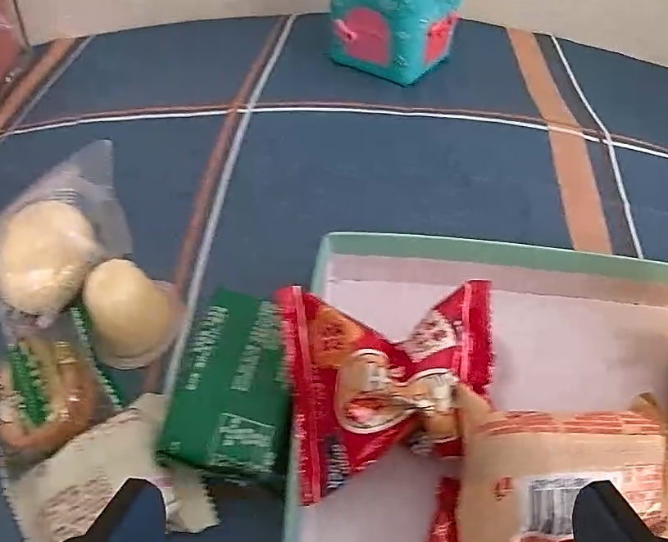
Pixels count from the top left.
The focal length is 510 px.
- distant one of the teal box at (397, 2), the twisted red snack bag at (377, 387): the teal box
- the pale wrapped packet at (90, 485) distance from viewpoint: 16 cm
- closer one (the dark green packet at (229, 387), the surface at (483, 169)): the dark green packet at (229, 387)
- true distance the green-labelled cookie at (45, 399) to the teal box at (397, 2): 29 cm
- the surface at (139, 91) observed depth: 34 cm
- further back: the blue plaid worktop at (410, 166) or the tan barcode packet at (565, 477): the blue plaid worktop
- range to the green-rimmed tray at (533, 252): 21 cm
